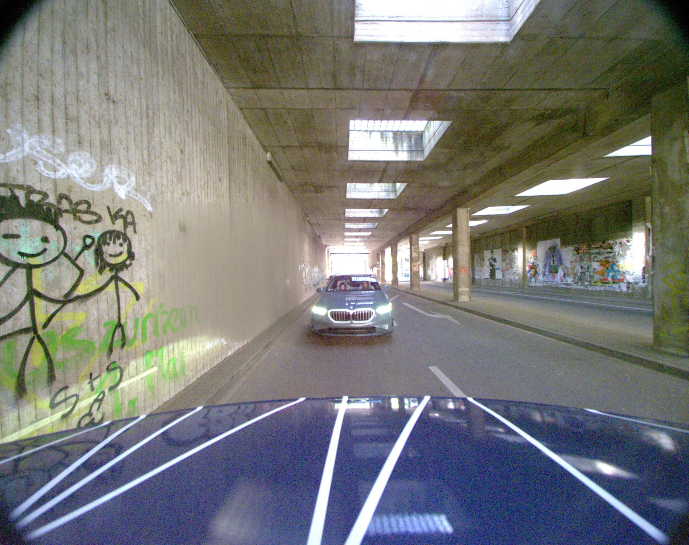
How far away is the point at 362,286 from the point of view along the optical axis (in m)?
7.42

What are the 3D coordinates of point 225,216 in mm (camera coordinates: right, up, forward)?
(-2184, 1070, 4398)

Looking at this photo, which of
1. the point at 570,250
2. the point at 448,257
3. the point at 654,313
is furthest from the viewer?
the point at 448,257

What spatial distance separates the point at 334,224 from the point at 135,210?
14.5m

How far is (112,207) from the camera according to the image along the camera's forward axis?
225cm

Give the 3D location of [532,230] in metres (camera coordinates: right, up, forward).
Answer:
(13.18, 3.16, 17.13)

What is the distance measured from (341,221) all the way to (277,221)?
308 inches

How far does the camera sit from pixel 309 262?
15483mm

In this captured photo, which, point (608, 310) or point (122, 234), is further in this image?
point (608, 310)

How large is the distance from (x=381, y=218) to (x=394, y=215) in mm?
936

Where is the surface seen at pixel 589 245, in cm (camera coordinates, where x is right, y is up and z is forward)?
(1319, 162, 1312)

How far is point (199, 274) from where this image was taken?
3.61 m

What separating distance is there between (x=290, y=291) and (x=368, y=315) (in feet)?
17.9

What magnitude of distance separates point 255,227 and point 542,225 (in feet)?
60.8

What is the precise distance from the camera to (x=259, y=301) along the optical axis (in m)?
6.11

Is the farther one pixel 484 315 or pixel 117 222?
pixel 484 315

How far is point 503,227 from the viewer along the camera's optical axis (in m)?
19.7

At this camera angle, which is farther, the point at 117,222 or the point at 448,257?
the point at 448,257

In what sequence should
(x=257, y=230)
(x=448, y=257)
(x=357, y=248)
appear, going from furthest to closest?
(x=357, y=248)
(x=448, y=257)
(x=257, y=230)

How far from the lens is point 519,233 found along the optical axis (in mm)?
18010

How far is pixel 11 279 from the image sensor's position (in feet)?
5.12

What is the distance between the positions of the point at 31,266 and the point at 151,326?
118cm

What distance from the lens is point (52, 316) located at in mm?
1779
